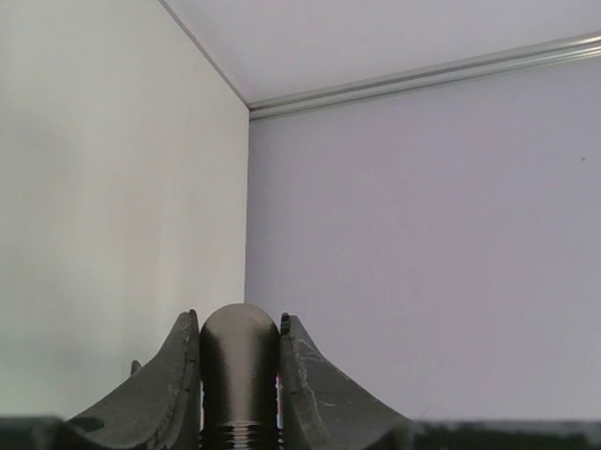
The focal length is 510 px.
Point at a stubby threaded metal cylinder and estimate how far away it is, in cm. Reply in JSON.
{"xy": [238, 413], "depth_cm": 8.0}
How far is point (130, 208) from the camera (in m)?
0.63
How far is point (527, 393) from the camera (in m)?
0.78
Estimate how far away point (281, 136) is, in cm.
103.3
